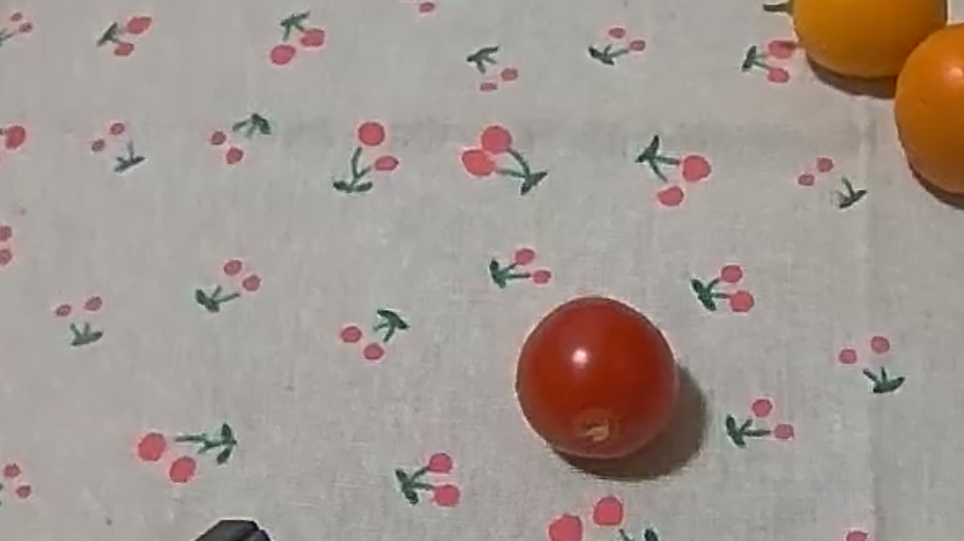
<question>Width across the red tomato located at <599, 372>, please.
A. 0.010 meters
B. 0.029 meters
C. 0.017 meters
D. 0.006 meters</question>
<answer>B.</answer>
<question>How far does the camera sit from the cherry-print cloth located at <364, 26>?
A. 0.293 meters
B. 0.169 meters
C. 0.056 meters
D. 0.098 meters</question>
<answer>A.</answer>
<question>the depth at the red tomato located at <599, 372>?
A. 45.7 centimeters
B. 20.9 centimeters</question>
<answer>B.</answer>
